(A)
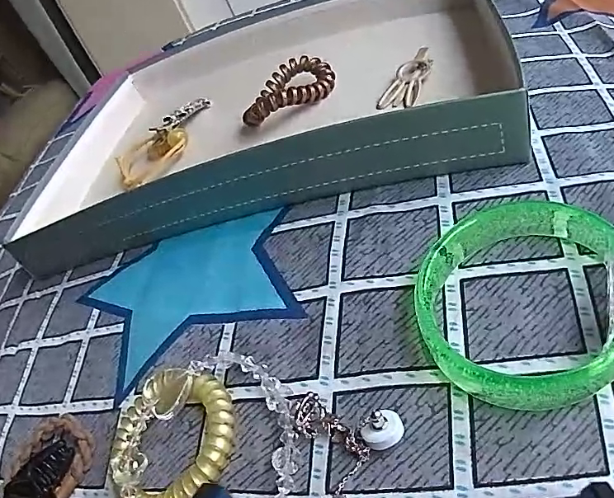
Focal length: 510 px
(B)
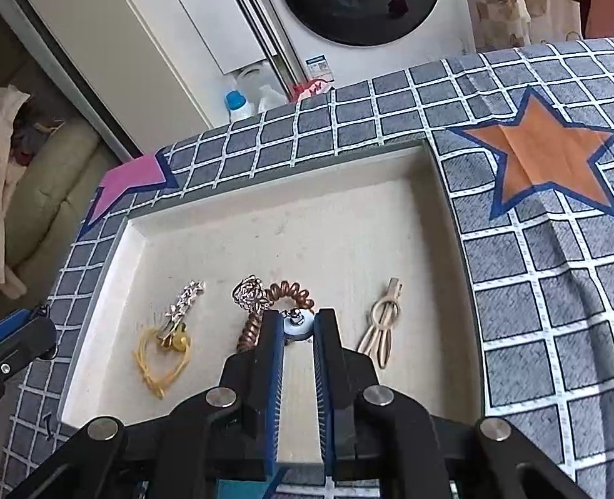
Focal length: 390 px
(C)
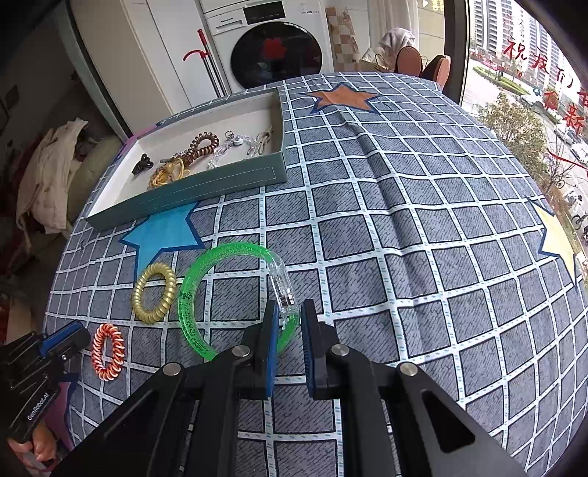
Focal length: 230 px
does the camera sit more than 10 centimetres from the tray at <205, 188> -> Yes.
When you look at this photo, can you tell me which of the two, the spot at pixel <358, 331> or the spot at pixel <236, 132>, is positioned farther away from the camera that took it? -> spot at pixel <236, 132>
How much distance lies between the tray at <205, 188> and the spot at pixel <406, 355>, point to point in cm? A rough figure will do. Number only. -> 22
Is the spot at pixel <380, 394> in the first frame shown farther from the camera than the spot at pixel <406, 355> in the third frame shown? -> Yes.
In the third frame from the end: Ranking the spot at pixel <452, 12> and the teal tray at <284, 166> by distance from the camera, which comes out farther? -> spot at pixel <452, 12>
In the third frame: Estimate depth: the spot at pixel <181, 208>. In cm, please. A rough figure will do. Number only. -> 22
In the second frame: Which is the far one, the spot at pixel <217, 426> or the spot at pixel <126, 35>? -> spot at pixel <126, 35>
